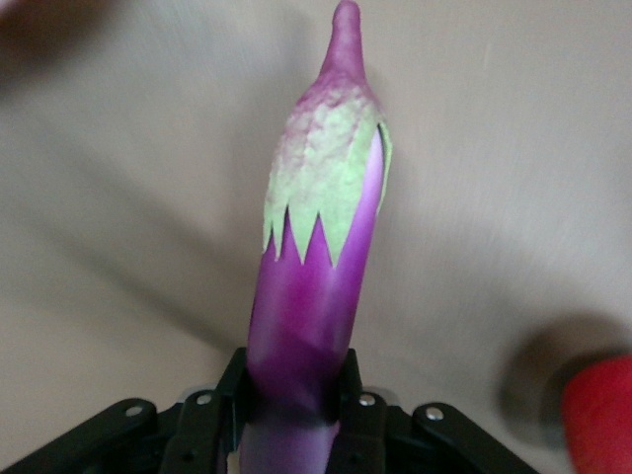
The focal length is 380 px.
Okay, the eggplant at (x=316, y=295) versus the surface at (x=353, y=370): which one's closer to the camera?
the eggplant at (x=316, y=295)
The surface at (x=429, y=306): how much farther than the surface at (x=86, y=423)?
2.7 inches
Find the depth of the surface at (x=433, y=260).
6.6 inches
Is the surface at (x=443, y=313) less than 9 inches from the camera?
yes
